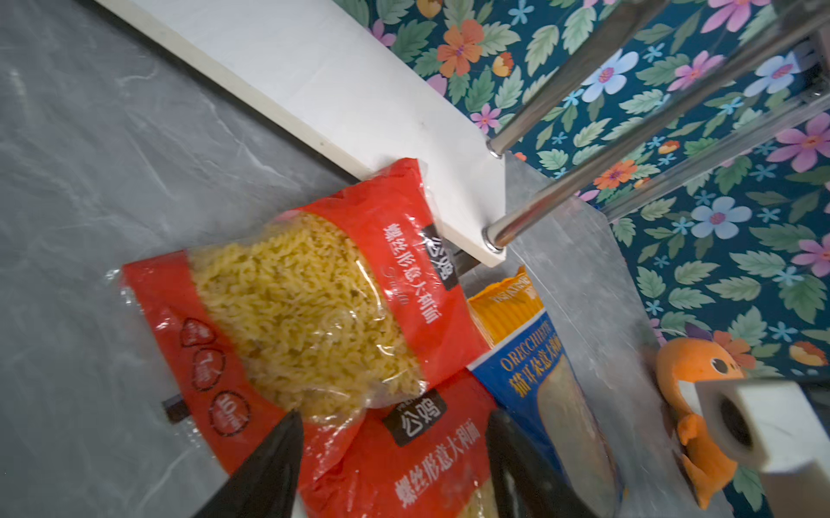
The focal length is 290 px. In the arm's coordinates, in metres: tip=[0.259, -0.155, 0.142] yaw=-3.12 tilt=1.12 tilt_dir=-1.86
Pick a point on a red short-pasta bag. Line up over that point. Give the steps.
Red short-pasta bag: pixel (315, 317)
Where the gripper would land: (286, 446)
Gap right in the image ~ -0.008 m (as if seen from straight overhead; perspective puts the point's pixel right of the landing spot)
Gap up in the image ~ 0.066 m
Image right, in the arm's axes = (cos(yaw), sin(yaw)) = (cos(-3.12), sin(-3.12)) = (-1.000, -0.022)
Image up, in the arm's axes = (-sin(yaw), cos(yaw)) = (0.022, -1.000)
Move = gap right * image right + gap up * image up = -0.008 * (-1.000, -0.022) + 0.066 * (0.022, -1.000) = (0.009, -0.066) m
Target = tip + move = (0.259, -0.155) + (0.009, -0.066) = (0.268, -0.221) m
Distance to move = sqrt(0.009**2 + (-0.066)**2) = 0.067 m
Lined up before moving (within 0.02 m)? 0.067 >= 0.02, so no
